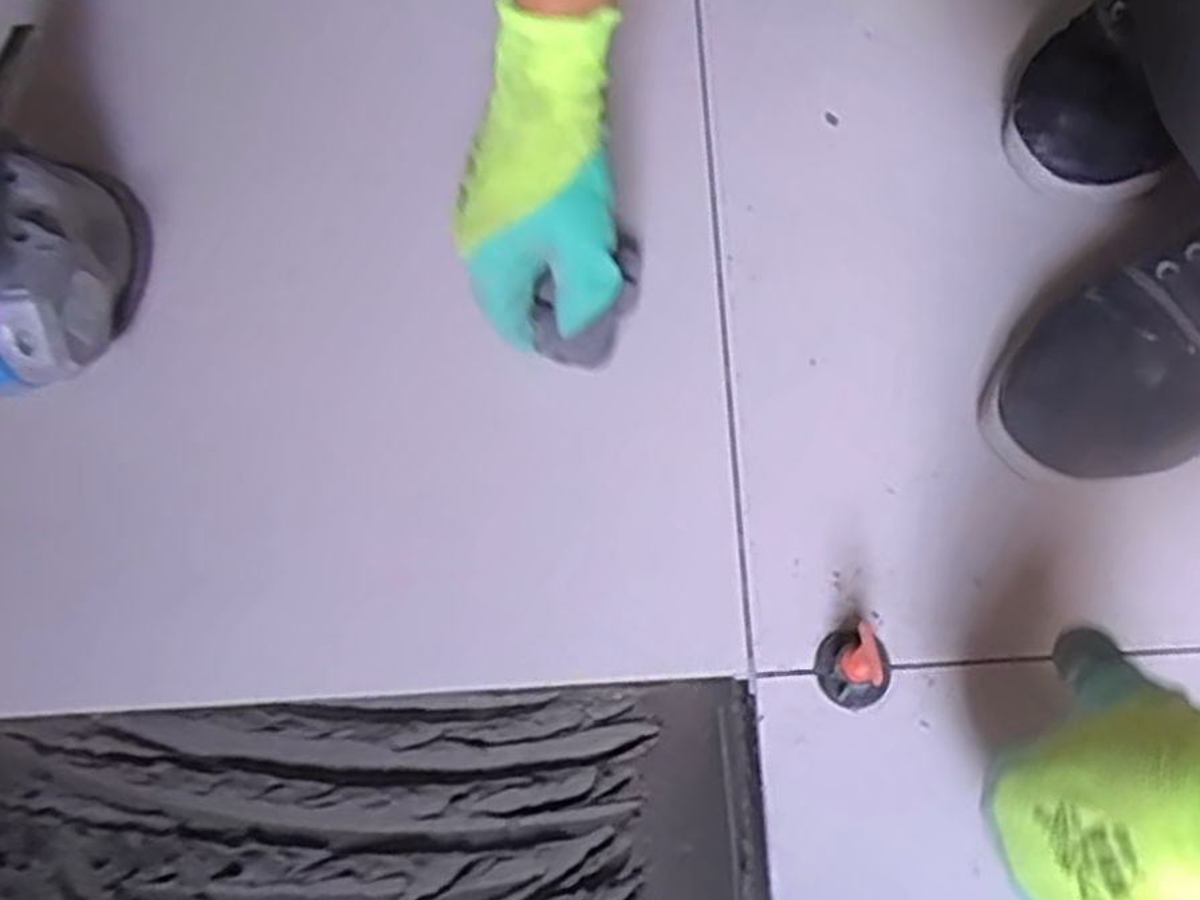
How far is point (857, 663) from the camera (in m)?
0.431
